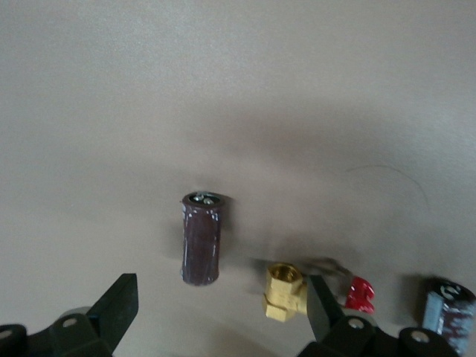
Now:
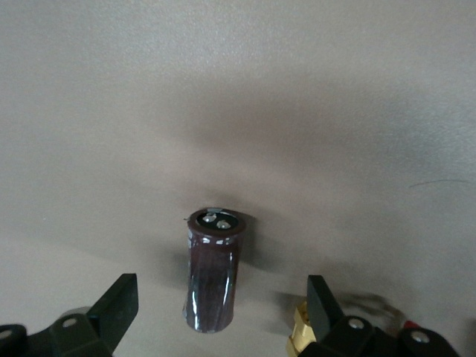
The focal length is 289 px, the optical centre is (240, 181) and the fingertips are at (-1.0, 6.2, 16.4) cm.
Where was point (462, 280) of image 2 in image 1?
[392, 242]
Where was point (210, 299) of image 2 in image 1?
[200, 257]
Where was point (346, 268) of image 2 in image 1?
[305, 236]
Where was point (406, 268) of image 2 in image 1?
[350, 235]
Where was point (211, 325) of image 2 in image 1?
[201, 279]
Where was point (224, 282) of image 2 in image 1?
[210, 244]
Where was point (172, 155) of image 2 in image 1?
[170, 153]
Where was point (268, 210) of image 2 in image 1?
[243, 193]
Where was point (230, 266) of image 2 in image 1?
[215, 231]
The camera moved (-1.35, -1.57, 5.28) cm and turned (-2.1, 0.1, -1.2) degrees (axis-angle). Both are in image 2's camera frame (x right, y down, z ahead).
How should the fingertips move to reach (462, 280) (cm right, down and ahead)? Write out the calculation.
In image 1: (392, 242)
Lens distortion: small
With the camera's turn undone = (392, 242) rotated by (2.1, -0.1, 1.2) degrees = (389, 234)
Parallax in x = 389 - 462 = -73 px
Pixels from centre = 389 - 240 = 149 px
Depth = (focal length * move right - pixels from centre * move ahead) / parallax = (289 * (-1.35) - 149 * 5.28) / (-73) = (-390.15 - 786.72) / (-73) = -1176.87 / (-73) = 16.1 cm
Right of the camera ≈ 12.5 cm
Down from the camera ≈ 5.6 cm
Offset = (right, down, depth) - fingertips = (12.5, 5.6, 16.1) - (-1.0, 6.2, 16.4) = (13.5, -0.6, -0.3) cm
Between the fingers? no
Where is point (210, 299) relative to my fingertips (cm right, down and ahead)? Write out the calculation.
In image 1: (200, 257)
Lens distortion: small
With the camera's turn undone = (200, 257) rotated by (2.1, -0.1, 1.2) degrees = (198, 245)
Parallax in y = 245 - 299 = -54 px
Pixels from centre = 245 - 181 = 64 px
Depth = (focal length * move down - pixels from centre * move ahead) / parallax = (289 * (-1.57) - 64 * 5.28) / (-54) = (-453.73 - 337.92) / (-54) = -791.65 / (-54) = 14.7 cm
Right of the camera = (x - centre x) * depth / focal length = (210 - 240) * 14.7 / 289 = -1.5 cm
Down from the camera = (y - centre y) * depth / focal length = (299 - 181) * 14.7 / 289 = 6.0 cm
Offset = (right, down, depth) - fingertips = (-1.5, 6.0, 14.7) - (-1.0, 6.2, 16.4) = (-0.5, -0.2, -1.7) cm
Between the fingers? yes
